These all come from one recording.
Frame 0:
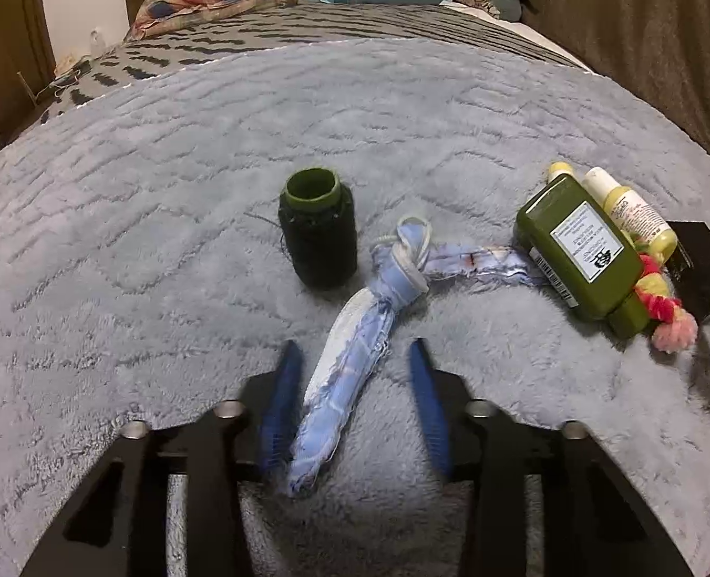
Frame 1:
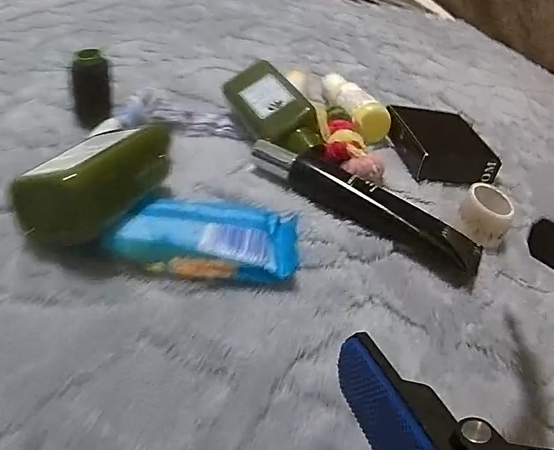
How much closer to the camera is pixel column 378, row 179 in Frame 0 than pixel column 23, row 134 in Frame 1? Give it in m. 0.07
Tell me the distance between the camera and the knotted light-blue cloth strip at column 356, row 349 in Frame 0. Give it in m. 0.11
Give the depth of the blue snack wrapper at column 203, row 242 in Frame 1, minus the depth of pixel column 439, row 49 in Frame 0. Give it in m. -0.18
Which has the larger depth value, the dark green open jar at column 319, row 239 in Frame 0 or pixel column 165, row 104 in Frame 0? pixel column 165, row 104 in Frame 0
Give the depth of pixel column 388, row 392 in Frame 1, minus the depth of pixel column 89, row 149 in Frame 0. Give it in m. -0.13
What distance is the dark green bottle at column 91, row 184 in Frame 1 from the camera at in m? 0.18
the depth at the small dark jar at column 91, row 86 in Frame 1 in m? 0.26
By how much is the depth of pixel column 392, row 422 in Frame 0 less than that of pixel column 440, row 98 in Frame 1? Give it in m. 0.35
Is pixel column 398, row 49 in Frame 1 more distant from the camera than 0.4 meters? yes
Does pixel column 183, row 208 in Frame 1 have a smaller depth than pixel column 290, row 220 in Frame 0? no
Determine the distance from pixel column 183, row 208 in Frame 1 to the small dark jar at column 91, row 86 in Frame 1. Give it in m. 0.12
